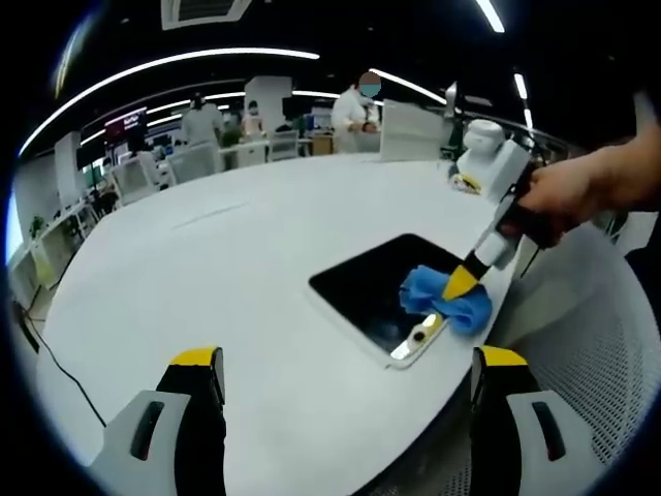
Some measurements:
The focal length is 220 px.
From the camera's viewpoint, is the white round table at (x=227, y=269) closer in than the blue cleaning cloth at (x=445, y=300)?
(A) Yes
(B) No
B
I want to know how far pixel (x=264, y=223) is from the camera.
(A) 82.9 centimeters
(B) 22.8 centimeters
(C) 43.5 centimeters
C
How far apart are the white round table at (x=227, y=269) and the blue cleaning cloth at (x=445, y=300) in real space, point to point?
(A) 57.9 centimeters
(B) 15.8 centimeters
(C) 30.2 centimeters
C
So how far away from us is pixel (x=348, y=198) in this picture?
(A) 29.1 centimeters
(B) 112.7 centimeters
(C) 57.3 centimeters
C
